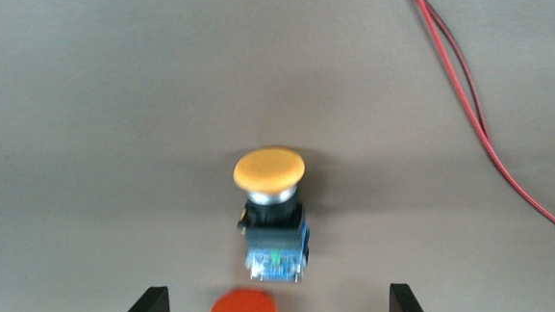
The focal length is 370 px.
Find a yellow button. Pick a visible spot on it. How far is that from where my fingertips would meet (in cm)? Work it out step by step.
Where the fingertips would meet: pixel (281, 293), depth ≈ 16.4 cm
Yellow button: pixel (268, 171), depth ≈ 20.4 cm
Ahead = object depth - fingertip depth = 20.4 - 16.4 = 4.0 cm
Right of the fingertips ≈ -0.9 cm
Down from the fingertips ≈ -5.2 cm
Distance = √(ahead² + right² + down²) = √(4.0² + (-0.9)² + (-5.2)²) = 6.6 cm
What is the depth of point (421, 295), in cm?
26.3
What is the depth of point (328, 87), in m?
0.204
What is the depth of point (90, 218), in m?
0.257
